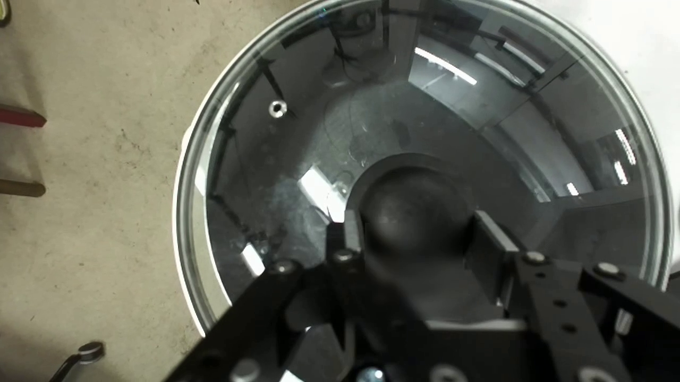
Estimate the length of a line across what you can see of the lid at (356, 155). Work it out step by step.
Physical span ~ 24.4 cm
Edge pixels: (178, 173), (649, 126)
Span in pixels = sqrt((649 - 178)**2 + (173 - 126)**2) = 473 px
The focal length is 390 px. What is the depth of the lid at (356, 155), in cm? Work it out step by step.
Depth = focal length * physical span / span in pixels = 390 * 24.4 / 473 = 20.1 cm
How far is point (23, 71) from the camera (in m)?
1.22
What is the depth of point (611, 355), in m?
0.08
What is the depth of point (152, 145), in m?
1.18
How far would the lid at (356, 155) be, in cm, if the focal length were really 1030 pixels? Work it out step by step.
Depth = focal length * physical span / span in pixels = 1030 * 24.4 / 473 = 53.1 cm
